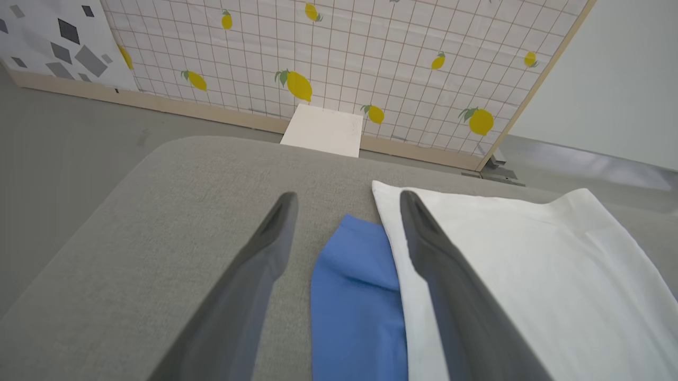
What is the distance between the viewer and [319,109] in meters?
0.835

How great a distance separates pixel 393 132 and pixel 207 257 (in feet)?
2.398

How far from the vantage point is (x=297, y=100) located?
2.716ft

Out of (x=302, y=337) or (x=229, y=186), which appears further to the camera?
(x=229, y=186)

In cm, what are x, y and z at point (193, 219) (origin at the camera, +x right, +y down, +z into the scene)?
(-15.4, 4.0, 27.6)

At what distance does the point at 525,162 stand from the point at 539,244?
88.2 cm

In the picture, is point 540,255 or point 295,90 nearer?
point 540,255

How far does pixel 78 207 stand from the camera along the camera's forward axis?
0.661m

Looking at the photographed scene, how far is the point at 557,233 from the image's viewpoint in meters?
0.323

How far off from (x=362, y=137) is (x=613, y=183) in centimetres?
106.6

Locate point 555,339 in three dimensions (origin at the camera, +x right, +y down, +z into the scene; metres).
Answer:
(0.198, 0.146, 0.228)

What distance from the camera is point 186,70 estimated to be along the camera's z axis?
0.800 metres

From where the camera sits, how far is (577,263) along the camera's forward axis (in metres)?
0.293

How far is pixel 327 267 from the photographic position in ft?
0.824

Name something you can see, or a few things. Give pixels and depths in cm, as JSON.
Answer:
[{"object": "lemon-print grid panel", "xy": [328, 59], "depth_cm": 72.5}]

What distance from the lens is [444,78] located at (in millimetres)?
720

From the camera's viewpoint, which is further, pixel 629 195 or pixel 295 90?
pixel 629 195

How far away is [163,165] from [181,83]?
0.642m
